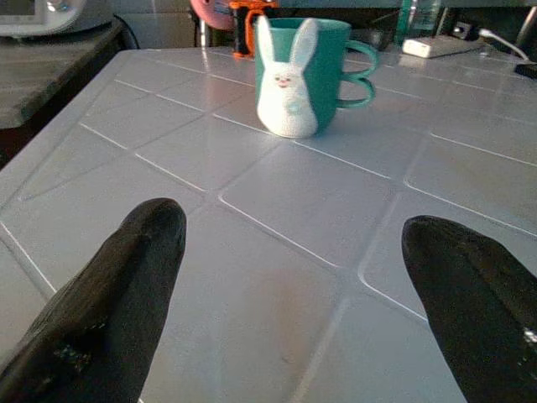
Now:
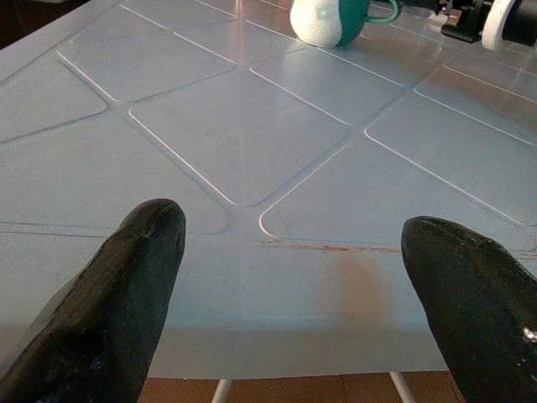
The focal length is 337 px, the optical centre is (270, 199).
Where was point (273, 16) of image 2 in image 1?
[244, 101]
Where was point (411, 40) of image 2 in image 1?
[393, 102]
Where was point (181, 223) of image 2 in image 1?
on the gripper
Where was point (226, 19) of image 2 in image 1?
[192, 118]
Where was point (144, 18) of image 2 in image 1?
[105, 137]
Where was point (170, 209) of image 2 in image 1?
on the gripper
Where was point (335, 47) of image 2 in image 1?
[312, 134]
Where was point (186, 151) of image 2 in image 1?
hidden
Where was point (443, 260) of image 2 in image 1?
on the gripper
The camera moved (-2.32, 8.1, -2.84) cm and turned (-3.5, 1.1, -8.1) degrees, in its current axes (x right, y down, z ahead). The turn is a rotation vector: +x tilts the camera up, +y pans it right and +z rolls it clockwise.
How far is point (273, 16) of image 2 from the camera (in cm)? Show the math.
In image 1: (244, 101)
Lens distortion: small
Corrected for the turn = (244, 101) rotated by (3.5, -1.1, 8.1) degrees = (253, 75)
Shift in y = 75 - 16 = 59 px
Pixels from centre = 75 - 199 = -124 px
Depth = (focal length × move down - pixels from centre × move ahead) / shift = (337 × 8.1 - (-124) × (-2.84)) / 59 = (2729.7 - 352.16) / 59 = 2377.54 / 59 = 40.3 cm
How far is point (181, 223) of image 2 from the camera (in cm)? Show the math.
In image 1: it moves with the camera, so can't triangulate
Depth ≈ 9.8 cm
